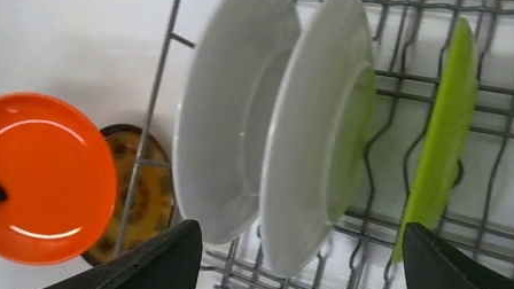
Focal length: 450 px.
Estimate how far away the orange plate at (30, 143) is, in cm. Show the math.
Physical size ~ 14.8 cm
Edges: (16, 94), (51, 262)
Size in pixels = sqrt((51 - 16)**2 + (262 - 94)**2) = 172 px
Distance from the camera = focal length * physical size / size in pixels = 450 * 14.8 / 172 = 38.7 cm
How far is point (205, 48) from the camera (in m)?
0.226
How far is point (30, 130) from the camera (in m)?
0.394
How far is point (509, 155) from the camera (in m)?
0.326
